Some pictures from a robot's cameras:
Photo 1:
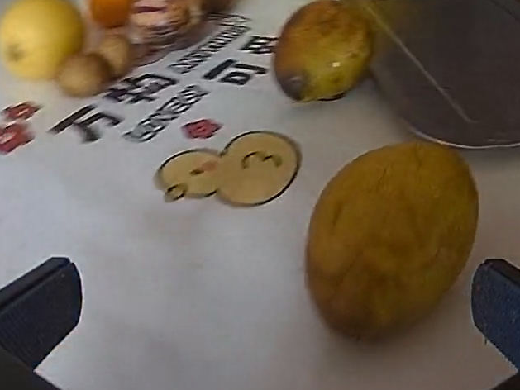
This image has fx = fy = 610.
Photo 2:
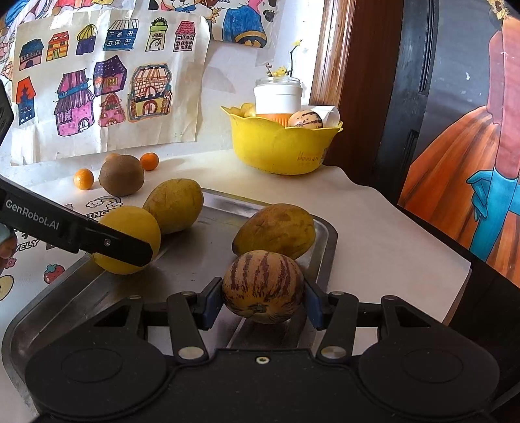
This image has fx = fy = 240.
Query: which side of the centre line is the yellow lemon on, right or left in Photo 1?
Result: left
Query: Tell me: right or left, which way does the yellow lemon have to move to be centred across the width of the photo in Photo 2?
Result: right
